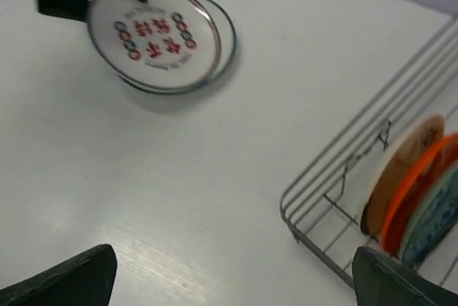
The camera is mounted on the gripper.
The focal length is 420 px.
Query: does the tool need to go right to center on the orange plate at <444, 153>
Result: yes
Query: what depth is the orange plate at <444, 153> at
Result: ~0.393 metres
